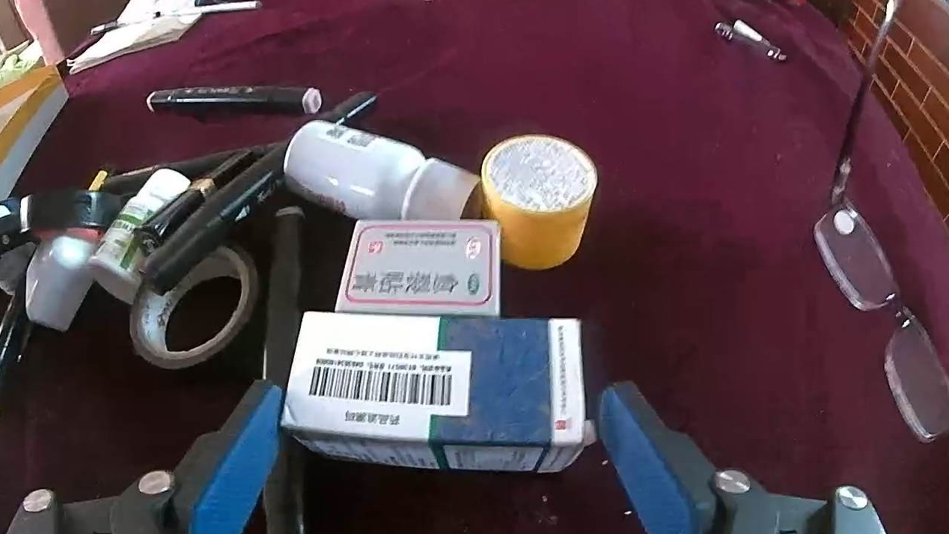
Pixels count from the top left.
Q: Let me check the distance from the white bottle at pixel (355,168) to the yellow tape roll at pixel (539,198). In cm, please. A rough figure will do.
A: approx. 7 centimeters
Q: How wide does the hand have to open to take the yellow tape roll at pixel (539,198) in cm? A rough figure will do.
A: approx. 4 centimeters
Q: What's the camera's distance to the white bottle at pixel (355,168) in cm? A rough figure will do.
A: approx. 17 centimeters
